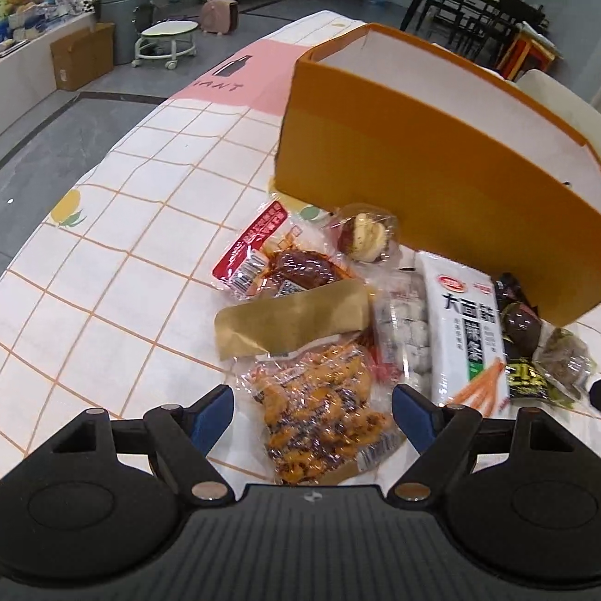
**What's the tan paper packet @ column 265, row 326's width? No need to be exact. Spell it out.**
one inch

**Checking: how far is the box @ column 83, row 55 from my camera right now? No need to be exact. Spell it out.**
thirty-five inches

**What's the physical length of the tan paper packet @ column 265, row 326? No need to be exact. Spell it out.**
three inches

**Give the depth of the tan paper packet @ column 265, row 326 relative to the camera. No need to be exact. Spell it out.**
seven inches

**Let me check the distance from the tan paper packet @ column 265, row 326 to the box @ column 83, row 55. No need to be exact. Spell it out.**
sixty-two inches

